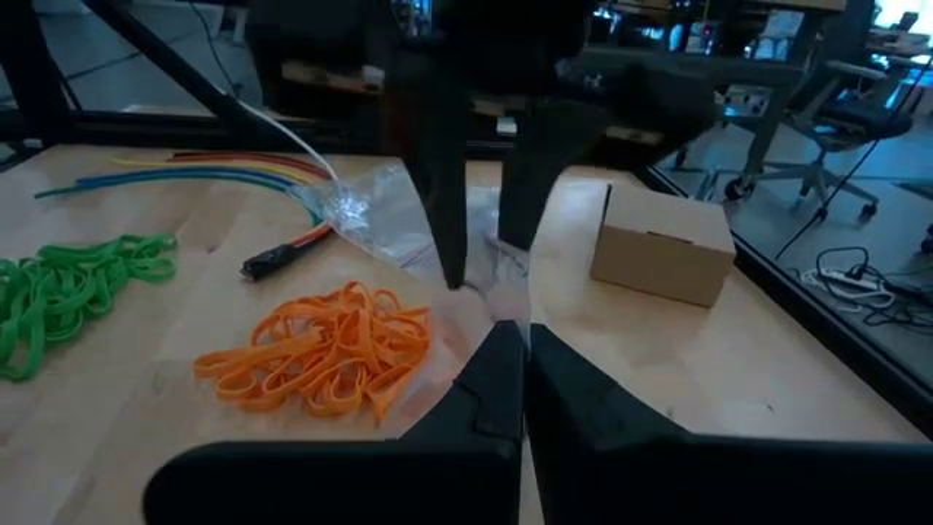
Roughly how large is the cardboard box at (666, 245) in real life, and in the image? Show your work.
True size ≈ 10.3 cm
Endpoints: (600, 230), (732, 260)
Size in pixels = sqrt((732 - 600)^2 + (260 - 230)^2) = 135 px
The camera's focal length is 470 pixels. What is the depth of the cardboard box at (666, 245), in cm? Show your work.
Distance = focal length * true size / size in pixels = 470 * 10.3 / 135 = 35.9 cm
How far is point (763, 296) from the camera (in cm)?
41.2
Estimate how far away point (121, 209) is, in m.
0.431
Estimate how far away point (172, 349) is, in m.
0.291
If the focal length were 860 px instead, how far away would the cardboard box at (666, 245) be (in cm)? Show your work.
Distance = focal length * true size / size in pixels = 860 * 10.3 / 135 = 65.6 cm
